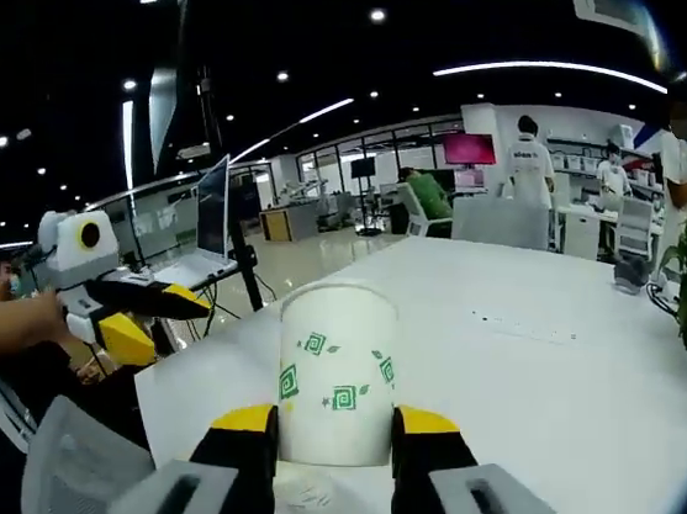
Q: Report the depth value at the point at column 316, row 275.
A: 3.09 m.
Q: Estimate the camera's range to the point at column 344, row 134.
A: 5.48 m.
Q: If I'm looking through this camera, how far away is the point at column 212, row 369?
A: 0.42 m.
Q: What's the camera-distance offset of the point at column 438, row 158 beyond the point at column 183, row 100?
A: 4.56 m.
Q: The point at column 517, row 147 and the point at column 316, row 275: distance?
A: 2.57 m.
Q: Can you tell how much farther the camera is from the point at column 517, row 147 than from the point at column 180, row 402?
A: 1.39 m.
